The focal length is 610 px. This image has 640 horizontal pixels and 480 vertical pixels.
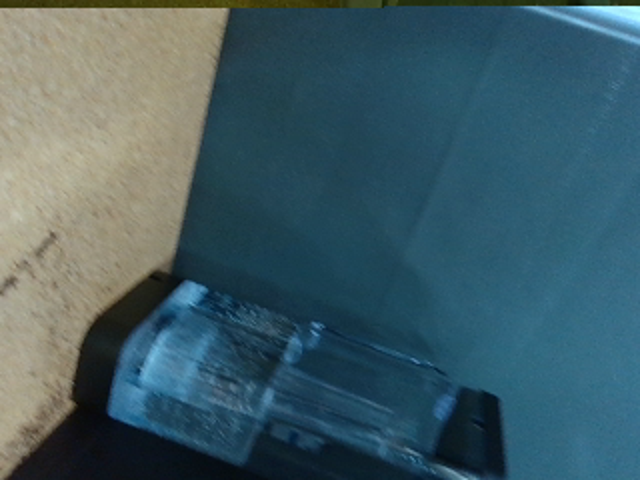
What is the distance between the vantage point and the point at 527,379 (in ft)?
1.722

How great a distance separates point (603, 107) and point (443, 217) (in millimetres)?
135

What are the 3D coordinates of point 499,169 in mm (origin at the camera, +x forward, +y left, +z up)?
(453, -125, 51)

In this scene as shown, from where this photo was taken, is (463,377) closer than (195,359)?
No

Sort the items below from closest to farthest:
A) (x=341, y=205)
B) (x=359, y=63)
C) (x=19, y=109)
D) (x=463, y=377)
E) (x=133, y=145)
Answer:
(x=19, y=109)
(x=133, y=145)
(x=359, y=63)
(x=341, y=205)
(x=463, y=377)

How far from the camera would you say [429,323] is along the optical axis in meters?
0.525

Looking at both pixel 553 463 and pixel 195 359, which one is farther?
pixel 553 463

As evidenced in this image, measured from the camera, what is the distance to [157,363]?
17.71 inches

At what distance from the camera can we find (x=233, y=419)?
0.452 meters

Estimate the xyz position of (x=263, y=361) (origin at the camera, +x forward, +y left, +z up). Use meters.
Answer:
(0.473, 0.051, -0.095)

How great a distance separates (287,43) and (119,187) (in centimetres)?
16.6

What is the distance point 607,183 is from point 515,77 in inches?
3.97

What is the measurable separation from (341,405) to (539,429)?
0.191 meters

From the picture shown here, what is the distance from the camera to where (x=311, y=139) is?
0.480 meters

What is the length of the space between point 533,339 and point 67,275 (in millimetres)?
359

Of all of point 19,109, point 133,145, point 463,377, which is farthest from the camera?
point 463,377

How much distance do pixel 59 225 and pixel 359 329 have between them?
285 millimetres

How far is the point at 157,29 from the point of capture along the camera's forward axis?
361 mm

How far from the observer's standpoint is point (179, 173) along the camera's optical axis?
0.484 metres

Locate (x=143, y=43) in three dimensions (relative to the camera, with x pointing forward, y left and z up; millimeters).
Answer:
(351, 106, 111)

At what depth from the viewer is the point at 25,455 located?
403 millimetres

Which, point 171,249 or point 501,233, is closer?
point 501,233

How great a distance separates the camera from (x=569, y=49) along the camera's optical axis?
1.351 ft
